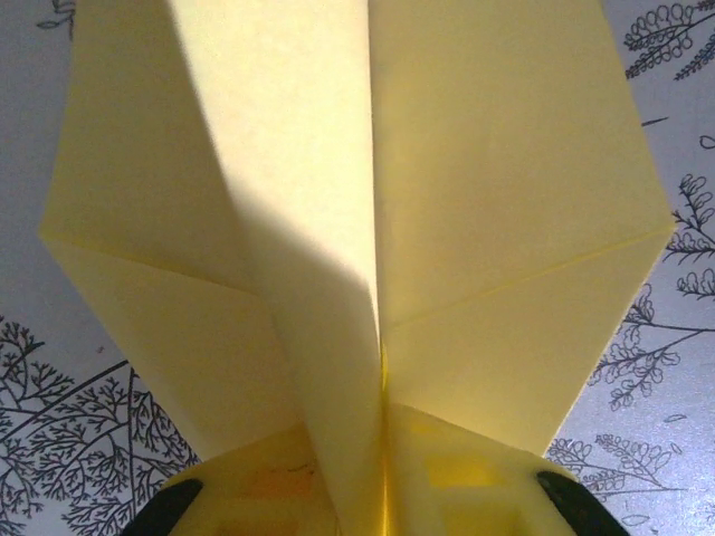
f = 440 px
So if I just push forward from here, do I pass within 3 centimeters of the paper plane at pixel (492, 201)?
No.
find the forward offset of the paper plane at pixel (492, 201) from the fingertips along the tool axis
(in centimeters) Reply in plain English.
Along the gripper's pointing direction, the paper plane at pixel (492, 201) lies ahead of the fingertips by 1.4 centimeters.
